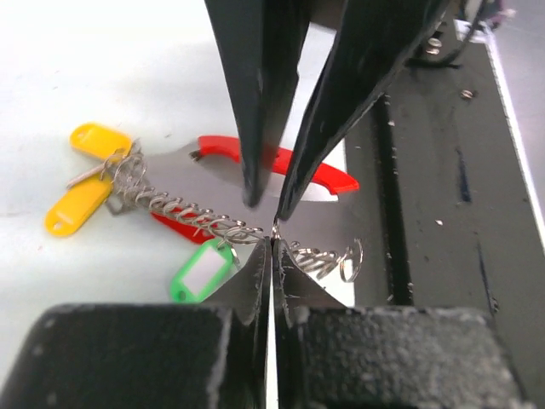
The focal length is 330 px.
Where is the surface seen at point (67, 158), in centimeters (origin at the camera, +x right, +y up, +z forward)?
(-14.1, 3.3, 22.3)

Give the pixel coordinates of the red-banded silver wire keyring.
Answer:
(192, 212)

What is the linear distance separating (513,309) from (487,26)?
0.287 meters

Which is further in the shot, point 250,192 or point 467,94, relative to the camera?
point 467,94

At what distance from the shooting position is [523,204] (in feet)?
0.896

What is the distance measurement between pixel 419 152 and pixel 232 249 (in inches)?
6.90

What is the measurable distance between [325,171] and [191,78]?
0.130 metres

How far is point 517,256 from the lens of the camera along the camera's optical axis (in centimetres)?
25.5

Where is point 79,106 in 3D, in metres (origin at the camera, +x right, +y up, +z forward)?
(-0.141, 0.073, 0.237)

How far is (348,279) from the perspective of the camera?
23.3 cm

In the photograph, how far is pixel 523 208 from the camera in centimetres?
27.1

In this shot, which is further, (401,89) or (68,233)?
(401,89)

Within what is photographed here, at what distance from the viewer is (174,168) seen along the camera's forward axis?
0.228 meters

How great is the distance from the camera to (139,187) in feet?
0.692

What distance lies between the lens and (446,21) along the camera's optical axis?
0.330 m

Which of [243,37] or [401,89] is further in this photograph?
[401,89]

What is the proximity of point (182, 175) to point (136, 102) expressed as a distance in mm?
72

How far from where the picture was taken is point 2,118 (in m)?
0.225
